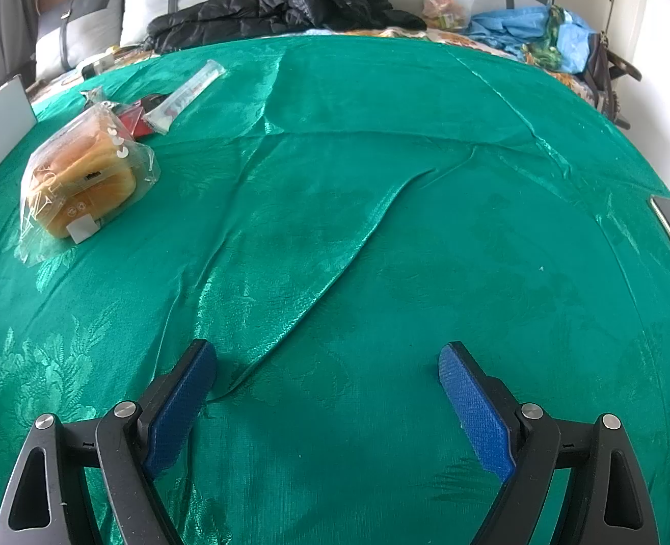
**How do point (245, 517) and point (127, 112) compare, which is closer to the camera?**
point (245, 517)

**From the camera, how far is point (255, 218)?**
16.0cm

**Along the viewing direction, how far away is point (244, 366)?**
11.6cm

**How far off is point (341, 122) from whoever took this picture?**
22.0cm

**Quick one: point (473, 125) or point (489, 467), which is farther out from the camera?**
point (473, 125)

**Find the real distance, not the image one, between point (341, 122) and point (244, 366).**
18.8cm

